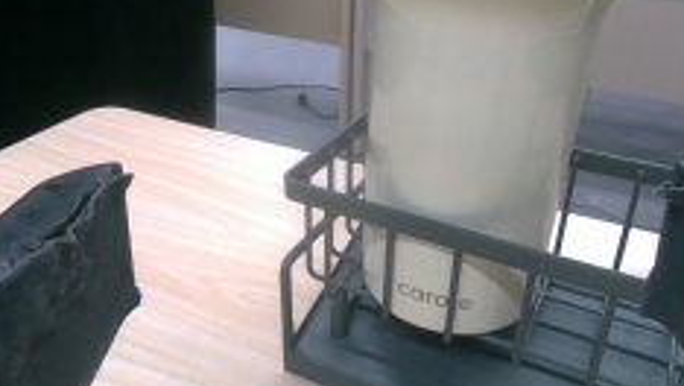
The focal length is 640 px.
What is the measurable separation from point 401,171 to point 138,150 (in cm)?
31.8

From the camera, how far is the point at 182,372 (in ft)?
0.998

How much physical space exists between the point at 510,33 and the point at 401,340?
0.514 ft

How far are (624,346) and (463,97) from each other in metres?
0.145

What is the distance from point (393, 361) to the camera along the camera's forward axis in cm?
29.0

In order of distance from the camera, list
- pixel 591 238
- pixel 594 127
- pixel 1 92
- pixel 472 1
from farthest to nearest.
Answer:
pixel 594 127 → pixel 1 92 → pixel 591 238 → pixel 472 1

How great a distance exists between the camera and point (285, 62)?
2.506 m

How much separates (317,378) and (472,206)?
0.392ft

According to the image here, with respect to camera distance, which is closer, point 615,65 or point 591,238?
point 591,238

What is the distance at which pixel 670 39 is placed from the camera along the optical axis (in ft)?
4.439

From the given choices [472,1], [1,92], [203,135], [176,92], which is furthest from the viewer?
[176,92]

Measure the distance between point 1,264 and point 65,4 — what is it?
4.961ft

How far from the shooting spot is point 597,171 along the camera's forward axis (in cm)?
28.4

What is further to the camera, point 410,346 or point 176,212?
point 176,212

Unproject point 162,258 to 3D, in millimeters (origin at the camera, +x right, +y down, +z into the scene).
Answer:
(-107, 38, 379)

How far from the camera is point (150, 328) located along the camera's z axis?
329 mm

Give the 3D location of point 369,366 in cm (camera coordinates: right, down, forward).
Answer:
(1.2, 7.7, 29.0)

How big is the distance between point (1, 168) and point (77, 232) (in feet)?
1.492

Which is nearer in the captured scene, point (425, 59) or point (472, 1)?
point (472, 1)

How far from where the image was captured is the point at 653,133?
202.7 cm

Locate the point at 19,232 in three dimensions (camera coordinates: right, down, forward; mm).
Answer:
(-35, 4, 69)

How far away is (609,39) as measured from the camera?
4.605ft

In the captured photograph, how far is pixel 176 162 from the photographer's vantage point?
0.485 metres
